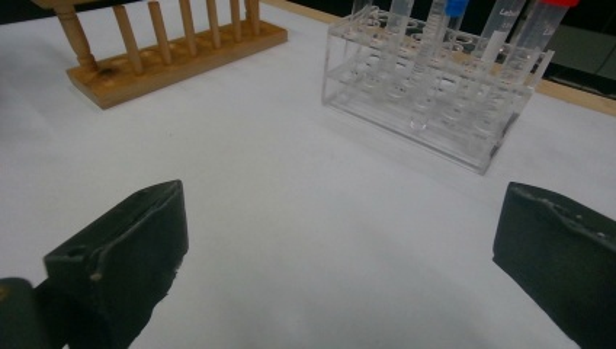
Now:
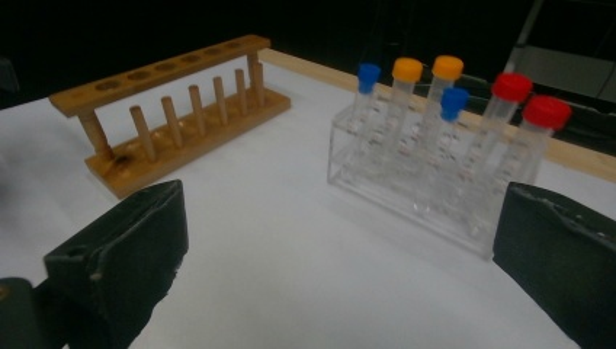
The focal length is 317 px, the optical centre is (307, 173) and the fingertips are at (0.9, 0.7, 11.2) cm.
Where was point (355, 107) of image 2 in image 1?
[353, 17]
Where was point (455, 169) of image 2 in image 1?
[456, 79]
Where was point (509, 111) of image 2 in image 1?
[520, 4]
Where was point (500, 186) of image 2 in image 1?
[505, 94]
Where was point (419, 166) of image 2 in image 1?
[418, 78]
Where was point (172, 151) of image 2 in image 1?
[160, 67]
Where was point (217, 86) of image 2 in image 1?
[210, 8]
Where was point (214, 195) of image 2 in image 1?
[203, 110]
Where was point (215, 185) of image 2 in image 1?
[205, 101]
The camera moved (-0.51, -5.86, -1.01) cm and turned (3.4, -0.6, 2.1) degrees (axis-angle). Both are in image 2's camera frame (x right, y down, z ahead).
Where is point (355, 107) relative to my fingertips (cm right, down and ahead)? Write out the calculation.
In image 1: (353, 17)
Lens distortion: small
With the camera's turn undone = (353, 17) rotated by (-3.4, 0.6, -2.1) degrees = (350, 38)
Disparity in y = 38 - 107 = -69 px
Pixels from centre = 38 - 173 = -135 px
Depth = (focal length * move down - pixels from centre * move ahead) / disparity = (317 * (-5.86) - (-135) * (-1.01)) / (-69) = (-1857.62 - 136.35) / (-69) = -1993.97 / (-69) = 28.9 cm
Right of the camera = (x - centre x) * depth / focal length = (355 - 307) * 28.9 / 317 = 4.4 cm
Down from the camera = (y - centre y) * depth / focal length = (107 - 173) * 28.9 / 317 = -6.0 cm
Offset = (right, down, depth) - fingertips = (4.4, -6.0, 28.9) - (0.9, 0.7, 11.2) = (3.5, -6.7, 17.7) cm
Is that point where the fingertips would close? no
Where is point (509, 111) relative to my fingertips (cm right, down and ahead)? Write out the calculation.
In image 1: (520, 4)
Lens distortion: small
With the camera's turn undone = (520, 4) rotated by (-3.4, 0.6, -2.1) degrees = (513, 19)
Disparity in y = 19 - 111 = -92 px
Pixels from centre = 19 - 173 = -154 px
Depth = (focal length * move down - pixels from centre * move ahead) / disparity = (317 * (-5.86) - (-154) * (-1.01)) / (-92) = (-1857.62 - 155.54) / (-92) = -2013.16 / (-92) = 21.9 cm
Right of the camera = (x - centre x) * depth / focal length = (509 - 307) * 21.9 / 317 = 14.0 cm
Down from the camera = (y - centre y) * depth / focal length = (111 - 173) * 21.9 / 317 = -4.3 cm
Offset = (right, down, depth) - fingertips = (14.0, -4.3, 21.9) - (0.9, 0.7, 11.2) = (13.1, -5.0, 10.7) cm
Is that point where the fingertips would close? no
